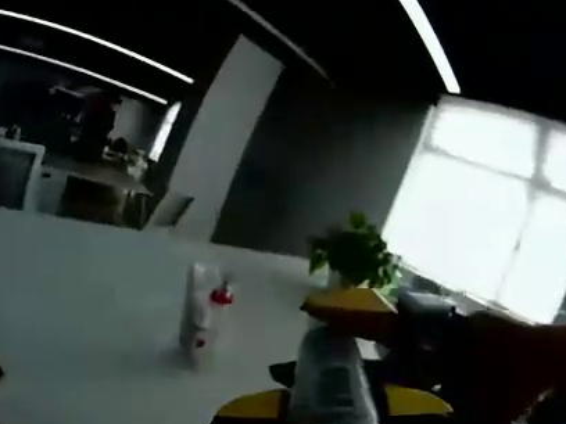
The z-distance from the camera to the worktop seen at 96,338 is 15.9in.
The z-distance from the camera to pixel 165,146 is 121.4in.
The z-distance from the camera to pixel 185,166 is 111.2in.
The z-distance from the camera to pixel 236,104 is 115.9in.
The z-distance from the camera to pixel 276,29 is 102.8in.
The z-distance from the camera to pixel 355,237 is 47.1in.
